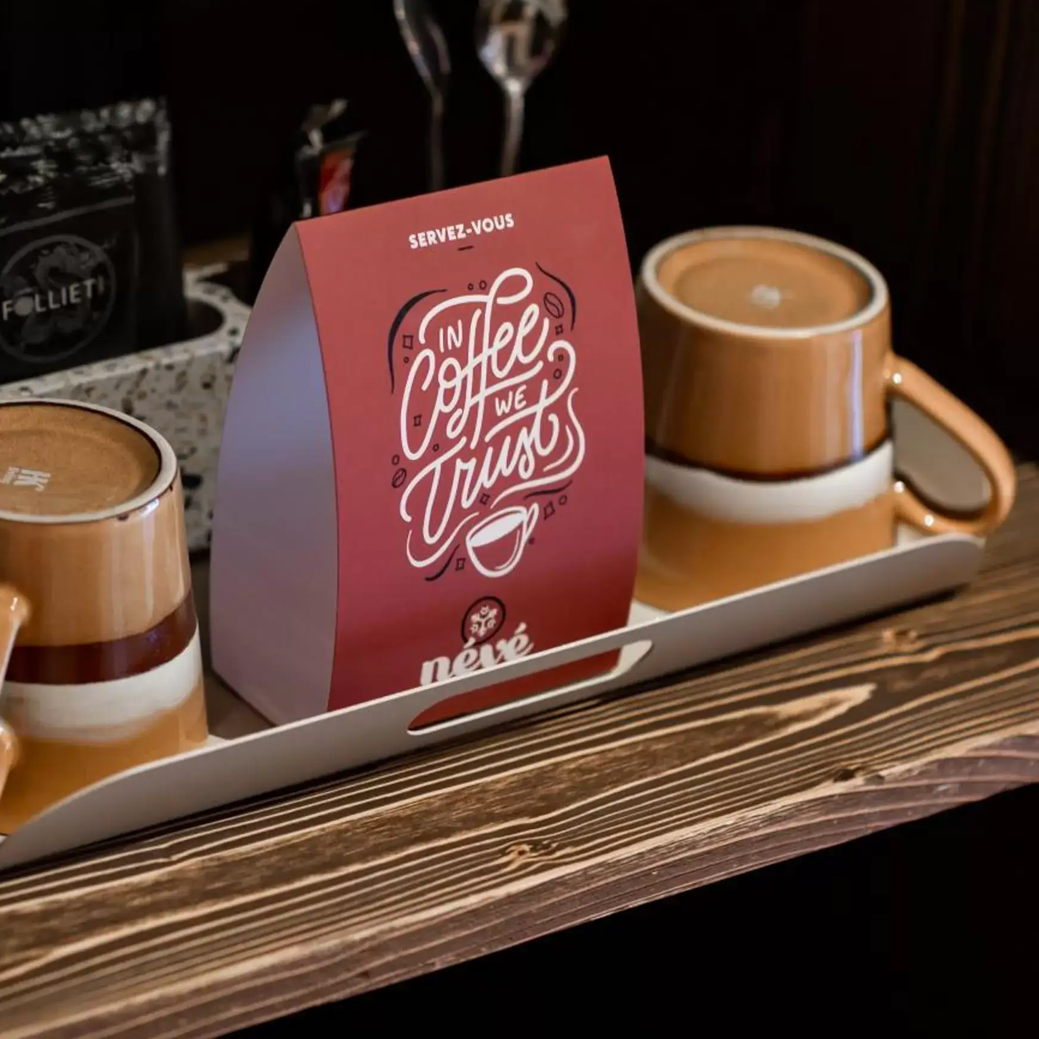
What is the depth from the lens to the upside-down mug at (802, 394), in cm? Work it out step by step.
Opposite edges: (730, 226), (730, 596)
Actual span parallel to the image plane ~ 10.3 cm
Span in pixels = 596 - 226 = 370 px
Focal length ~ 4380 px
Distance from the camera = focal length * actual span / span in pixels = 4380 * 10.3 / 370 = 121.9 cm
